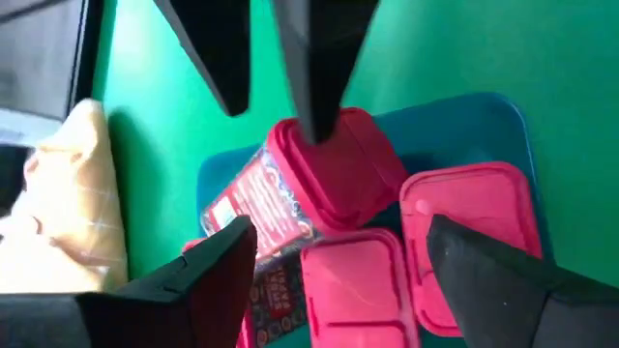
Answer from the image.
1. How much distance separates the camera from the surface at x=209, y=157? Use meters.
0.29 meters
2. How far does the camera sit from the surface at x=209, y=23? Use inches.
5 inches
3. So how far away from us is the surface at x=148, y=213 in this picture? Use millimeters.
319 millimeters
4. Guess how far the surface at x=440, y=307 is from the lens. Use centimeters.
12 centimeters
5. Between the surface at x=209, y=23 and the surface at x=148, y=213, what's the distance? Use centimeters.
25 centimeters
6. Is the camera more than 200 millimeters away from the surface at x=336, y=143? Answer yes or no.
no
